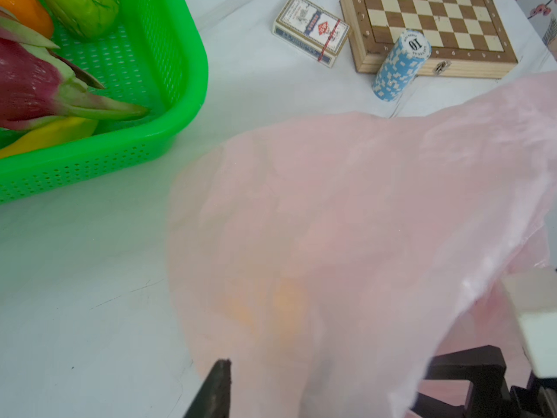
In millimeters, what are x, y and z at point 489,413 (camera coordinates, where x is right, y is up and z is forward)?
(130, -118, 179)

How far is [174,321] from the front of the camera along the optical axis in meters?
0.259

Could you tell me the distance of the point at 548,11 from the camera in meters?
0.538

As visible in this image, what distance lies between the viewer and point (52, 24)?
0.293m

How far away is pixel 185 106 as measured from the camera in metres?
0.219

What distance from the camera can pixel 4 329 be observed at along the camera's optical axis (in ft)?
0.761

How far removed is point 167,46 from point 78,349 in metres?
0.260

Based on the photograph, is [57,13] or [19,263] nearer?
[19,263]

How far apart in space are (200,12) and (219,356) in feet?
1.221

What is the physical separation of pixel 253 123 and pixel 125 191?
152mm

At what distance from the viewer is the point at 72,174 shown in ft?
0.803

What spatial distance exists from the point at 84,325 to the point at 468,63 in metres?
0.532

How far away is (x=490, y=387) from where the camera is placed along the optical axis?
17.4cm

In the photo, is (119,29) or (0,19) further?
(119,29)

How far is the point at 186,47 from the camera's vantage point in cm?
23.7

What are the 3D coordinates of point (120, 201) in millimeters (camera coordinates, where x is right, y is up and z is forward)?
(-152, 7, 280)

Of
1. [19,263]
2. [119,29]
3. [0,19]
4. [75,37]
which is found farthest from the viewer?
[119,29]

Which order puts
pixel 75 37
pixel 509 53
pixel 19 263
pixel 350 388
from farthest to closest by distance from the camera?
pixel 509 53, pixel 75 37, pixel 19 263, pixel 350 388

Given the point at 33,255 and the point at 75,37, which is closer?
the point at 33,255

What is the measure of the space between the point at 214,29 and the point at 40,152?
260 millimetres

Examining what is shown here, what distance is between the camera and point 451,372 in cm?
18.0

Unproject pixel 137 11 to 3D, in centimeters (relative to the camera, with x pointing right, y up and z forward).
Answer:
(-15.6, 20.5, 32.3)
